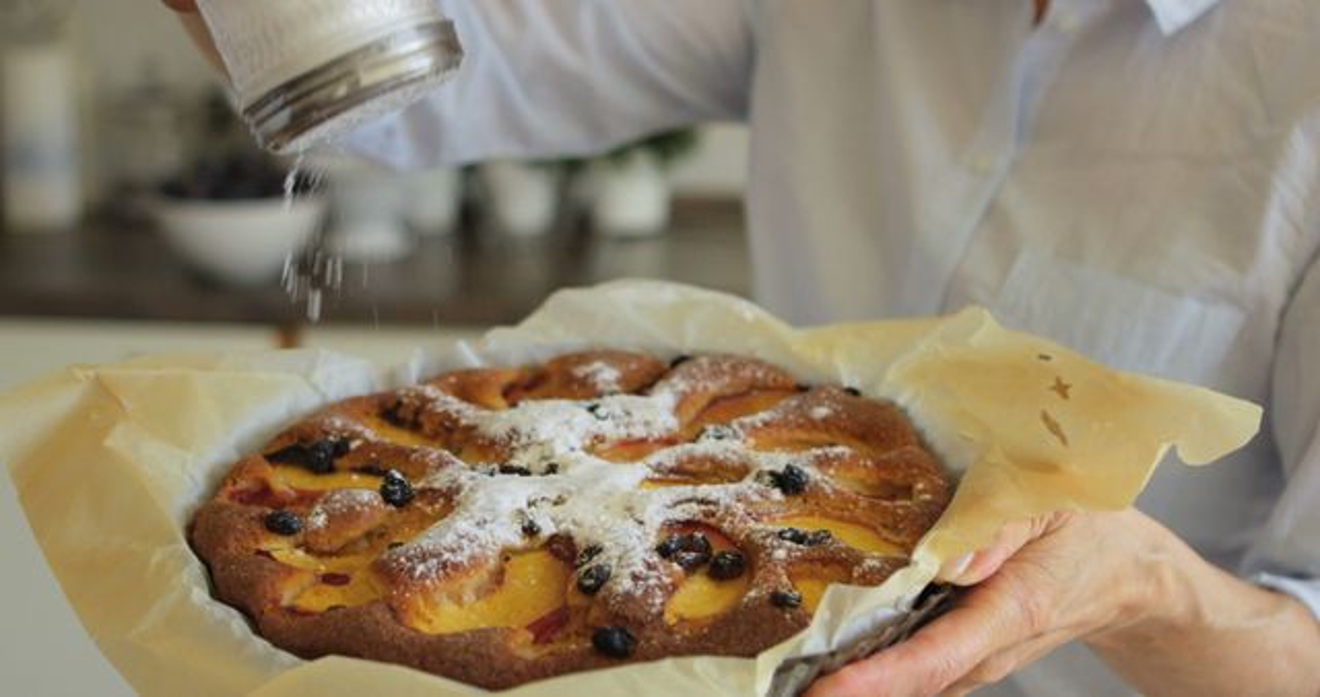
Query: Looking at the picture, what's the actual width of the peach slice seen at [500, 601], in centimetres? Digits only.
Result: 2.2
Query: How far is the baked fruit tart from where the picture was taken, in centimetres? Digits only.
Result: 83.5
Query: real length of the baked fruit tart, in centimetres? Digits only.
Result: 25.1
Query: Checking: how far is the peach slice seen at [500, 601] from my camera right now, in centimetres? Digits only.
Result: 80.9
